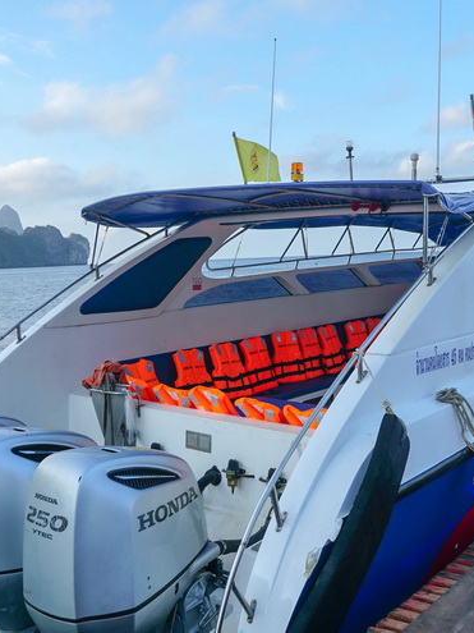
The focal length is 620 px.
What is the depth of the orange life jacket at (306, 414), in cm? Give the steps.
Edges: (282, 409), (324, 414)
Real span ≈ 22.7 cm
Span in pixels = √((324 - 282)² + (414 - 409)²) = 42 px
Depth = focal length × real span / span in pixels = 620 × 22.7 / 42 = 335.1 cm
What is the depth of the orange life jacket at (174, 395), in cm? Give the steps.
Edges: (152, 391), (190, 399)
Real span ≈ 23.8 cm
Span in pixels = √((190 - 152)² + (399 - 391)²) = 39 px
Depth = focal length × real span / span in pixels = 620 × 23.8 / 39 = 378.4 cm
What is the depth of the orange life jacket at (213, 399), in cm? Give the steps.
Edges: (188, 391), (238, 414)
Real span ≈ 31.9 cm
Span in pixels = √((238 - 188)² + (414 - 391)²) = 55 px
Depth = focal length × real span / span in pixels = 620 × 31.9 / 55 = 359.6 cm
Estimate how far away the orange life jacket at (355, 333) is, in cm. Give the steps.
Edges: (354, 320), (354, 349)
Real span ≈ 32.0 cm
Span in pixels = 349 - 320 = 29 px
Depth = focal length × real span / span in pixels = 620 × 32.0 / 29 = 684.1 cm
